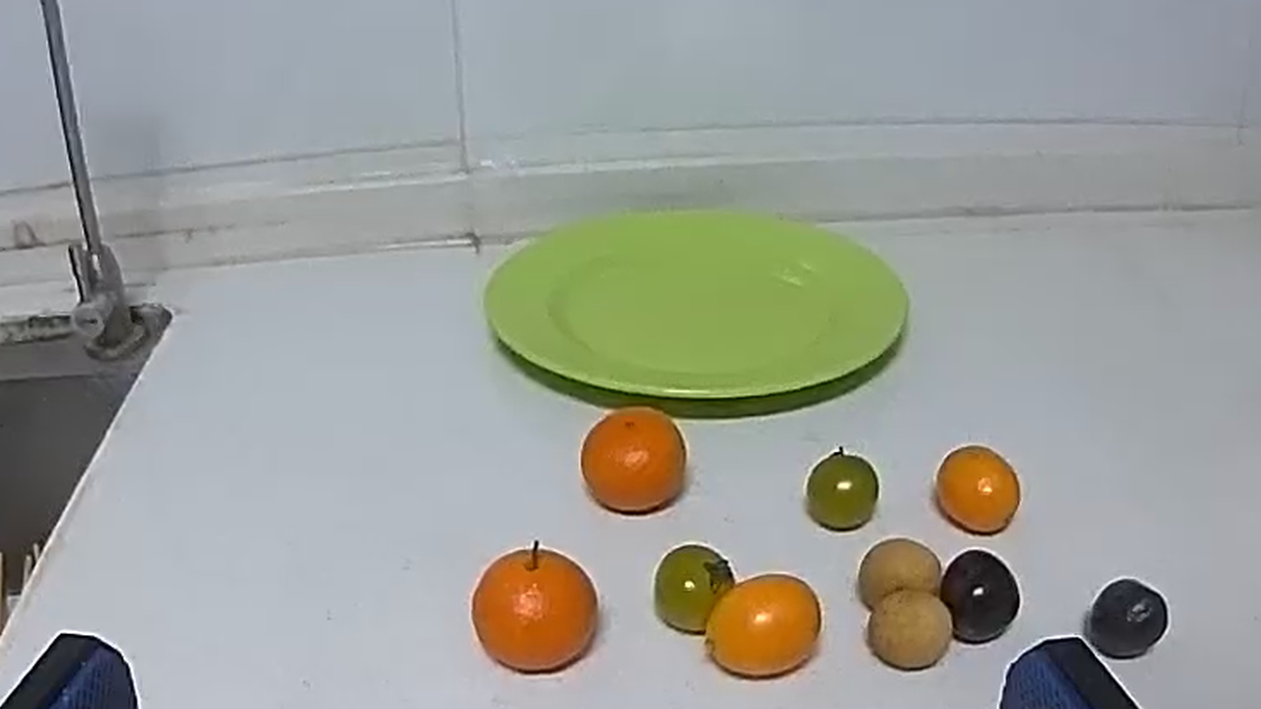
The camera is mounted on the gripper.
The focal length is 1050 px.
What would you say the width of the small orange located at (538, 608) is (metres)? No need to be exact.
around 0.04 metres

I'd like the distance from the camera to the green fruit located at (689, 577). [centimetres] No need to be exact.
around 34 centimetres

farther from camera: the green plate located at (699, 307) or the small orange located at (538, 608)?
the green plate

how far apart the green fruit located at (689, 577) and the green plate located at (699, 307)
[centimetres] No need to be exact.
around 24 centimetres

